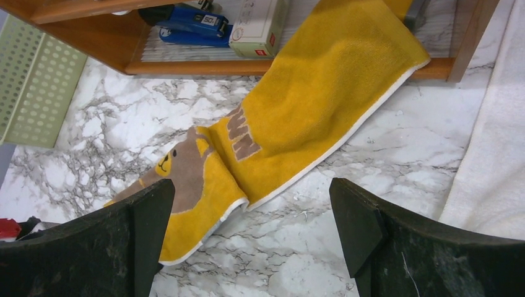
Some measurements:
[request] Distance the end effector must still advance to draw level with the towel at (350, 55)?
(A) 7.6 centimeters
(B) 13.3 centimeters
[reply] B
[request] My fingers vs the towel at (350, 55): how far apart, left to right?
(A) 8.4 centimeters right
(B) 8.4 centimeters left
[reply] A
